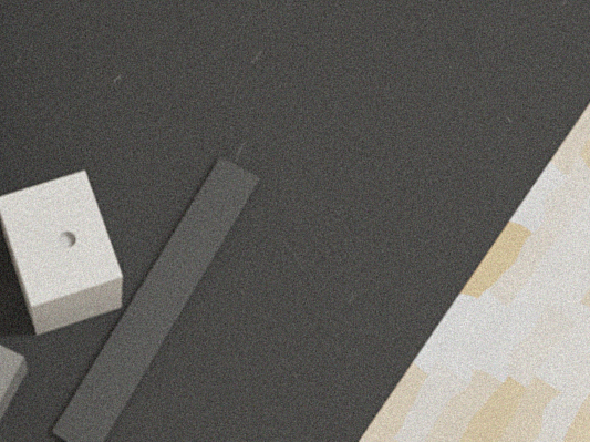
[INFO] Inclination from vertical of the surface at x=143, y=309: 90°
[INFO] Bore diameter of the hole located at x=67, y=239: 0.009 m
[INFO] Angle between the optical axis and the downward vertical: 21°
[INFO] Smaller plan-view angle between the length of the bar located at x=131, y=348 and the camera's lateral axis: 62°
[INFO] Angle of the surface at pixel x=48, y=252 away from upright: 90°
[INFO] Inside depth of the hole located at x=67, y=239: 0.006 m
